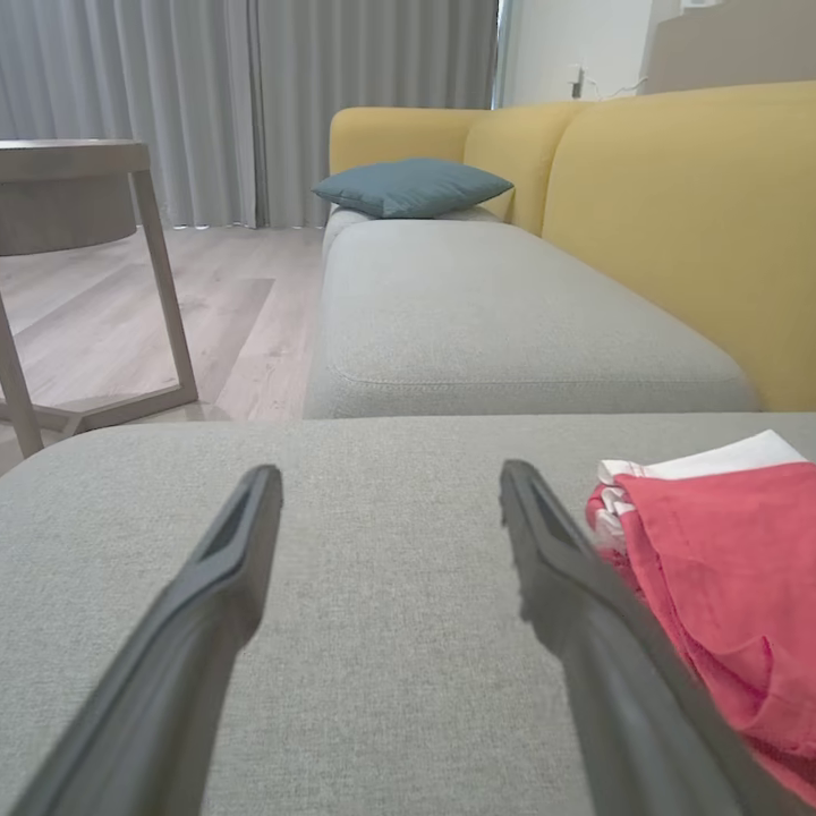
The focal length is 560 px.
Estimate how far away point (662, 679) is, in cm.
6.2
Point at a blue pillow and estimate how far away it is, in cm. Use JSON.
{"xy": [416, 188], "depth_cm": 162.7}
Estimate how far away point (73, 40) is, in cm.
306.9
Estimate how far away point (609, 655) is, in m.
0.067
